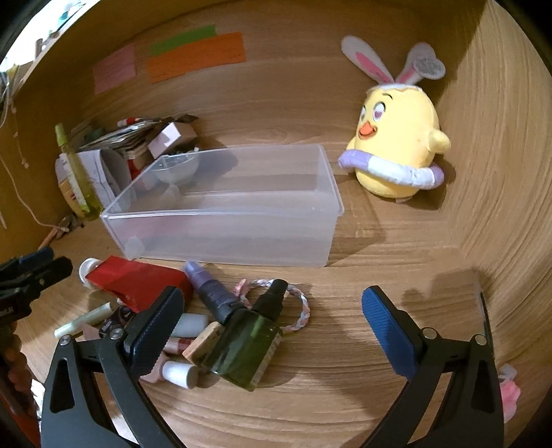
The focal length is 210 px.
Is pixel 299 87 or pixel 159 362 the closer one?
pixel 159 362

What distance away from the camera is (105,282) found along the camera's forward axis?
17.4 cm

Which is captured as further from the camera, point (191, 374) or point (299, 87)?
point (299, 87)

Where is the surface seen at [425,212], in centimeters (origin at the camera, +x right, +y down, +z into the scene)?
(23.7, -2.4, 26.8)

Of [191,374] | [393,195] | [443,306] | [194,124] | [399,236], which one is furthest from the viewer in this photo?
[194,124]

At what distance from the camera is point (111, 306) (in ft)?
0.562

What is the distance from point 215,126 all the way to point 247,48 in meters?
0.170

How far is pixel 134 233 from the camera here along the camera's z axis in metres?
0.204

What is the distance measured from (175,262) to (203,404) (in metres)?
0.165

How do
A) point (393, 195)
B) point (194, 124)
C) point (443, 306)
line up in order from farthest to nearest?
1. point (194, 124)
2. point (393, 195)
3. point (443, 306)

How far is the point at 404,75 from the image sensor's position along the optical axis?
21.2cm

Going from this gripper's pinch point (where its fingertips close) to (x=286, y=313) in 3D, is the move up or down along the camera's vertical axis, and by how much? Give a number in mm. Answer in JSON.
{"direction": "down", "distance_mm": 39}

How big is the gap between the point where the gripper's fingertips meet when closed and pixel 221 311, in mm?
60

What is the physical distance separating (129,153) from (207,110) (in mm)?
172

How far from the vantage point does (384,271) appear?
0.202 metres

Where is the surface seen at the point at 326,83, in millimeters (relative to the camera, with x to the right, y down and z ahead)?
(95, -255, 303)

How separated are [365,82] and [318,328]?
15.29 inches

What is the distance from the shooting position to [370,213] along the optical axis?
0.906ft

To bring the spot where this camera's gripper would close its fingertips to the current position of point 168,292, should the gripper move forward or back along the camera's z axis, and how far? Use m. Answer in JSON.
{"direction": "back", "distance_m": 0.033}

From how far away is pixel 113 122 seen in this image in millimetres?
364

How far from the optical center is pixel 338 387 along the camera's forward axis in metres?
0.122

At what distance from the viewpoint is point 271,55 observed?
27.9cm

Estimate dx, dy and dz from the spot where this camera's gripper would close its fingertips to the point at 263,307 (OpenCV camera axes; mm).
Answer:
(-8, 24, 26)

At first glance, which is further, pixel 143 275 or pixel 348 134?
pixel 348 134

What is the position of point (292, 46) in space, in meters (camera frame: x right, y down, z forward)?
(0.035, -0.313, 0.263)

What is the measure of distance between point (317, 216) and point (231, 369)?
0.428 ft
